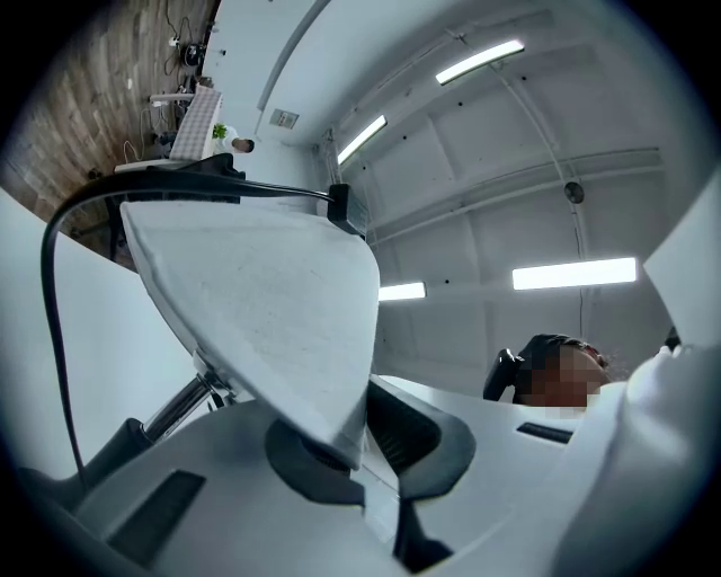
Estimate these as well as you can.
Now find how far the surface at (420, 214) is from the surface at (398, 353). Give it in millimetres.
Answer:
Approx. 2794 millimetres
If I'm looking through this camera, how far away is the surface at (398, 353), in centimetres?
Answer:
Approx. 354.2 centimetres
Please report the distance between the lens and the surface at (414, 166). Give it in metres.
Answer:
Approx. 2.378 metres
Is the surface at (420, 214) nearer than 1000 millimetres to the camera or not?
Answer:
No
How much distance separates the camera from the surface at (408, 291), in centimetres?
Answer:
Approx. 218.1 centimetres
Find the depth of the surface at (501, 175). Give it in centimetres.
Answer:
Approx. 150.8 centimetres
